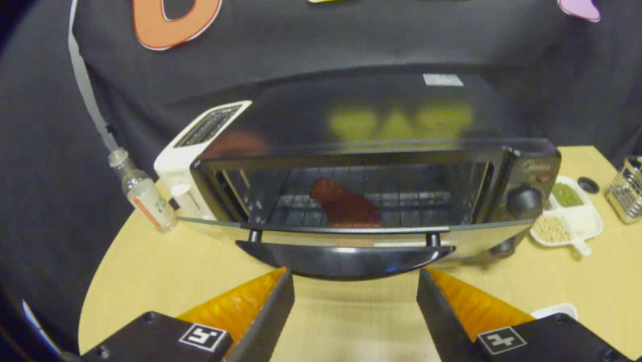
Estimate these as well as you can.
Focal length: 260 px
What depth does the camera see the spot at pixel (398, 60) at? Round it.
45 cm
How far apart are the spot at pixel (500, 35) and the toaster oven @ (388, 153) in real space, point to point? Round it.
48 cm
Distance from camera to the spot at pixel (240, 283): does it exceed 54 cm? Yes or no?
No
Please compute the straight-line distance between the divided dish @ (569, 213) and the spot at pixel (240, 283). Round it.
51 cm
